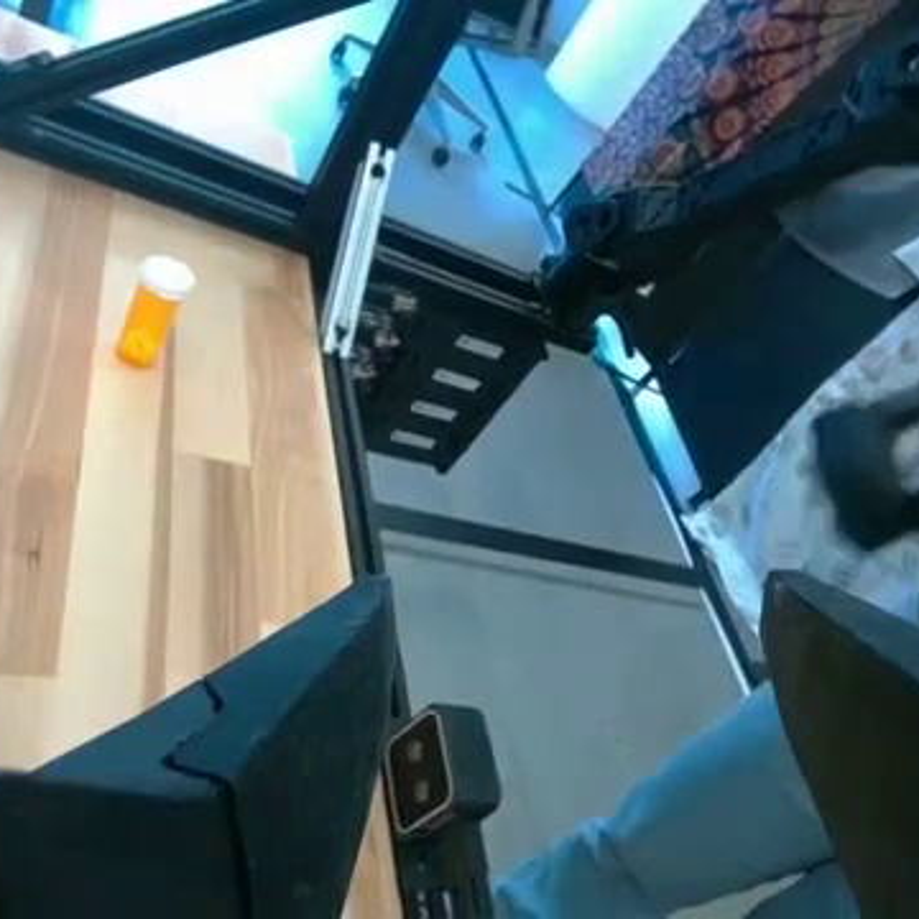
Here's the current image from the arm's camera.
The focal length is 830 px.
Q: Operator question: how far should I jog the arm left/right and up/down to center on the orange bottle, in centimeters? A rough figure will do.
A: left: 19; up: 0
Q: How far ahead along the tool axis is the orange bottle from the TCP, in centimeters? A rough figure will do. Just the number.
A: 35
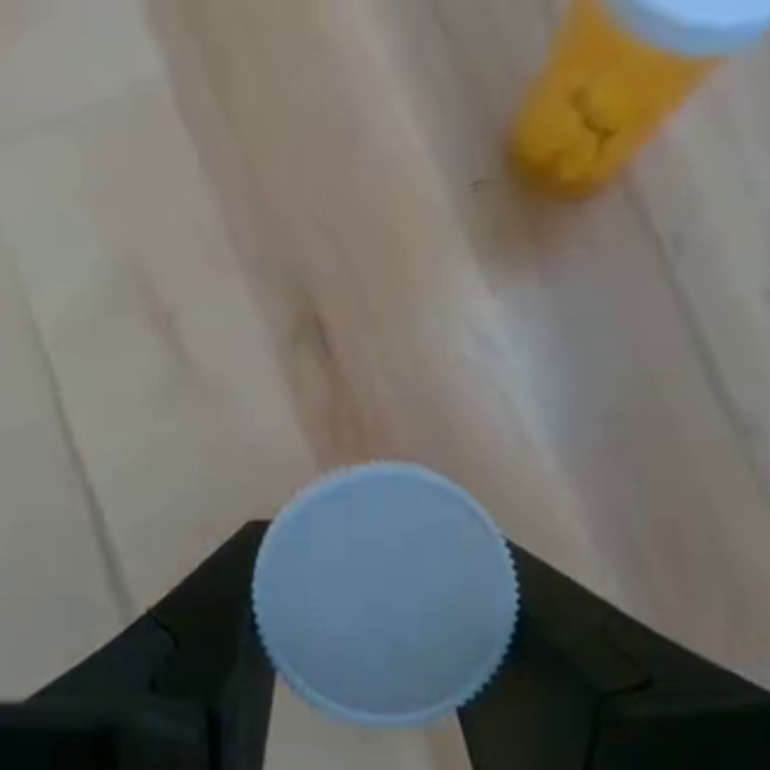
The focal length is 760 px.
Q: Operator question: how far should I jog the arm left/right and up/down to center on the small orange white-capped medicine bottle, in centimeters? A rough figure will do.
A: right: 4; up: 7
Q: How far ahead along the tool axis is the small orange white-capped medicine bottle from the TCP, in centimeters? A rough figure will do. Just the number.
A: 1
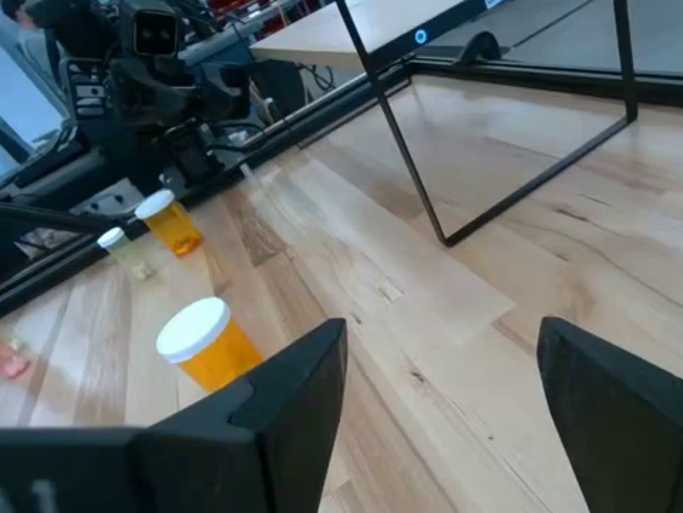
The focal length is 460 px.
Q: How far ahead along the tool axis is the white cap at [195, 325] from the TCP, in centimeters? A rough figure will do. Just the number.
A: 14
